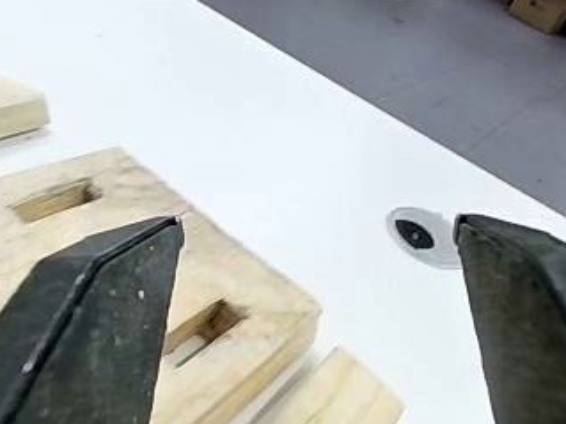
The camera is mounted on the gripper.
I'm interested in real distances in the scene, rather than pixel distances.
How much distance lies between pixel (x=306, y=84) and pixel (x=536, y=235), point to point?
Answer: 408 millimeters.
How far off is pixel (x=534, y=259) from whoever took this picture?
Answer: 70 millimeters.
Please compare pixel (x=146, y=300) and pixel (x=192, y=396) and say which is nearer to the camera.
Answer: Pixel (x=146, y=300).
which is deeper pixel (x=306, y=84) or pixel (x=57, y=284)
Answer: Pixel (x=306, y=84).
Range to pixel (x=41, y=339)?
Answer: 63 millimeters.
